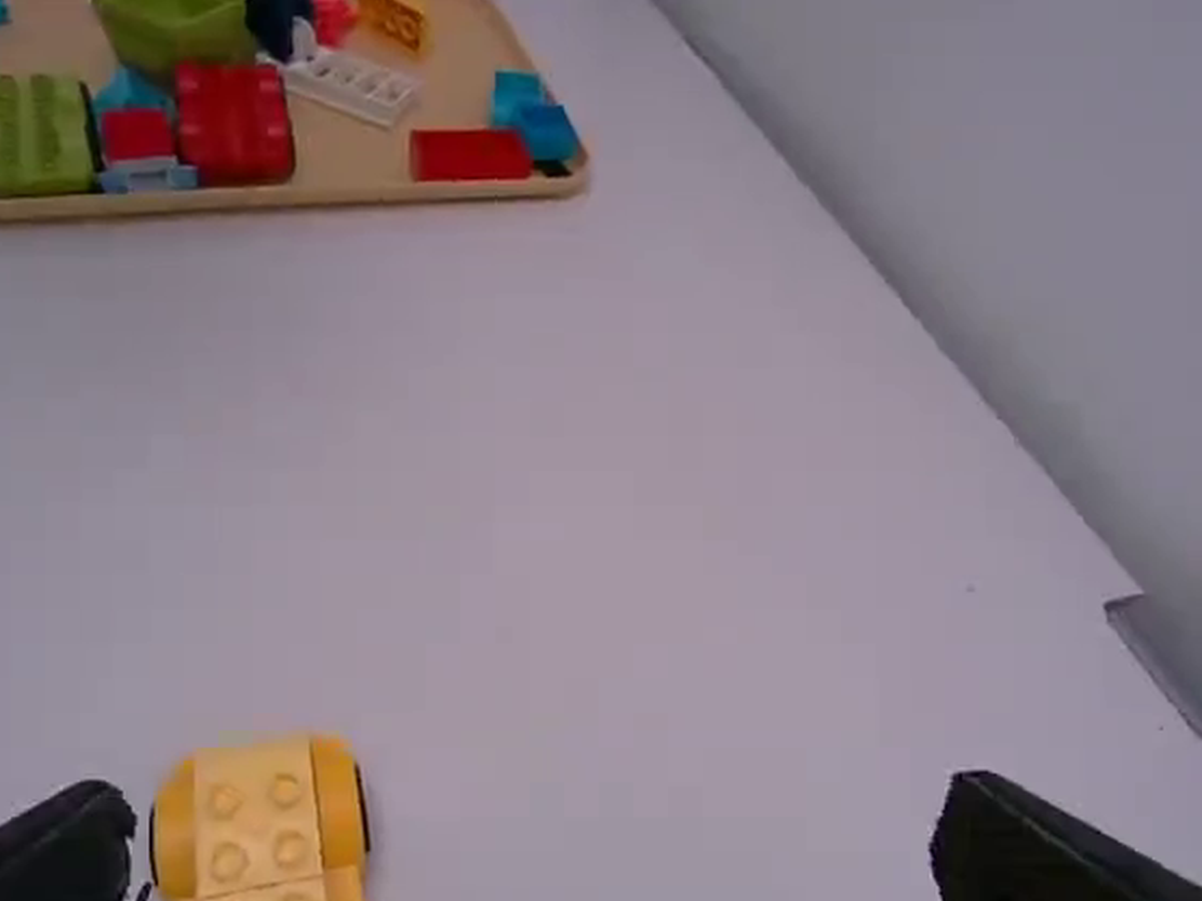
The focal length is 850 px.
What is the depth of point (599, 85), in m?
0.604
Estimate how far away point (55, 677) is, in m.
0.282
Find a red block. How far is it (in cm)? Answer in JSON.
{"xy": [470, 154], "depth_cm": 48.3}
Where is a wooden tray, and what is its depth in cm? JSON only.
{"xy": [349, 165], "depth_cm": 48.6}
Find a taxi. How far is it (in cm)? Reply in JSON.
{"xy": [258, 852], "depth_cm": 22.4}
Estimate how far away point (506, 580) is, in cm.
33.4
